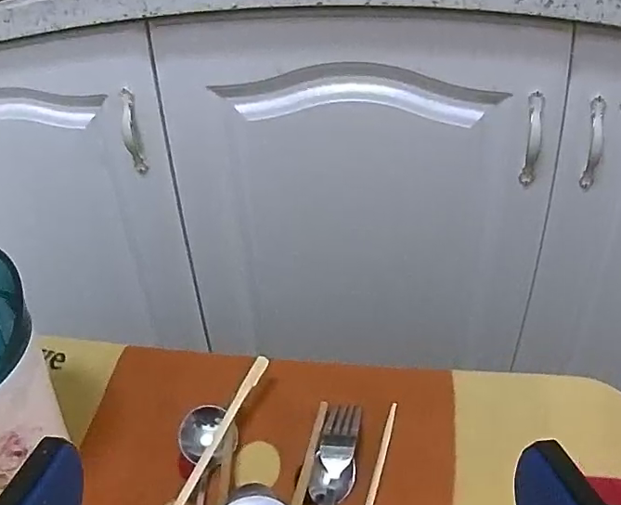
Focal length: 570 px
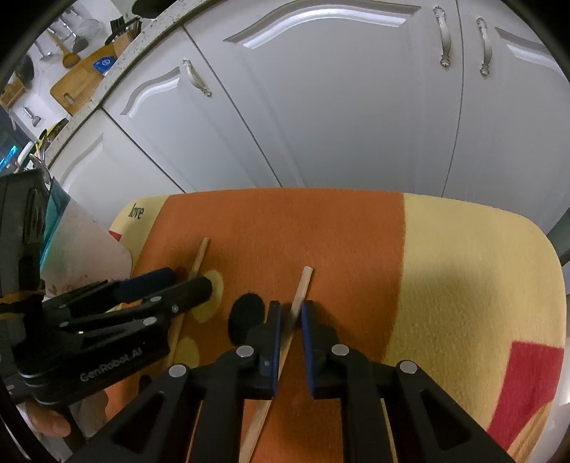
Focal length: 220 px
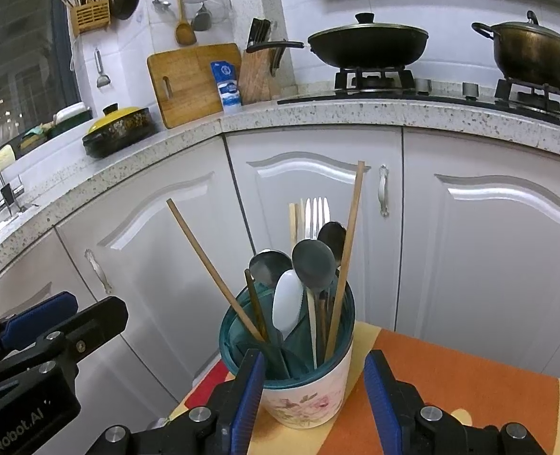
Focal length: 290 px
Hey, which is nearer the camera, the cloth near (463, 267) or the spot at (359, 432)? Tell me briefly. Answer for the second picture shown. The closer one is the spot at (359, 432).
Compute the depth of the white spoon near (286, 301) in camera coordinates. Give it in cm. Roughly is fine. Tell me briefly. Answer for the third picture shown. 25 cm from the camera.
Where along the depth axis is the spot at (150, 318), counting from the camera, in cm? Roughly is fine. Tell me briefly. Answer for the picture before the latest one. It's roughly 9 cm from the lens.
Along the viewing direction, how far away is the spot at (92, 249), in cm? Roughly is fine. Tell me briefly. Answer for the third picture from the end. I'd estimate 77 cm.
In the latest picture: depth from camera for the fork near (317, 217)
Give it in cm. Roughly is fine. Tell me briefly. 26 cm, roughly.
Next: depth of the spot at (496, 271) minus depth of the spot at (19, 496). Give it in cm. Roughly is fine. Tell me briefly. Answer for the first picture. 60 cm.
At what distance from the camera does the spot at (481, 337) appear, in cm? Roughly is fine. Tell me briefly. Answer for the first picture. I'd say 75 cm.
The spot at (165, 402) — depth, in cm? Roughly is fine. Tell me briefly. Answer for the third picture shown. The spot at (165, 402) sits about 67 cm away.
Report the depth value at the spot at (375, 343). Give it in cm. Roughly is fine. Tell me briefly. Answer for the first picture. I'd estimate 78 cm.
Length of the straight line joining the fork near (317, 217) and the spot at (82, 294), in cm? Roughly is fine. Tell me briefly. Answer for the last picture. Close to 51 cm.
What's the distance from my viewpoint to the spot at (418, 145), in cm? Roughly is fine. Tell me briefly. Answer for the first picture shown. That's 61 cm.
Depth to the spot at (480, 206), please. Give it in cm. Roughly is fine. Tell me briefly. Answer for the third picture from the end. Depth: 64 cm.
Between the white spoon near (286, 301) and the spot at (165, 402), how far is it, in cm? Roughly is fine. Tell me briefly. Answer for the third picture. 68 cm or so.
